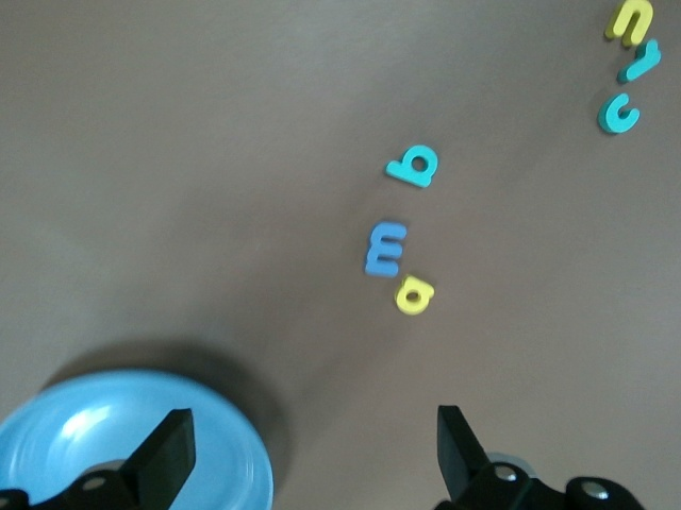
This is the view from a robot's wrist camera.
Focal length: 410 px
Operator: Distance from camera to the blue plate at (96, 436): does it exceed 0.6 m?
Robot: no
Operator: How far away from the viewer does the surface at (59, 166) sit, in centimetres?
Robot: 24.8 cm
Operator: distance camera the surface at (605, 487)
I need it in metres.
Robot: 0.095 m
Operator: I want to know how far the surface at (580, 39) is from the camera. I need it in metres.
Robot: 0.267 m
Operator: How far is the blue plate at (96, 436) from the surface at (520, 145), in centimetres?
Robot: 36.8 cm
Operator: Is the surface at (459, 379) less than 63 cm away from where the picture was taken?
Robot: yes
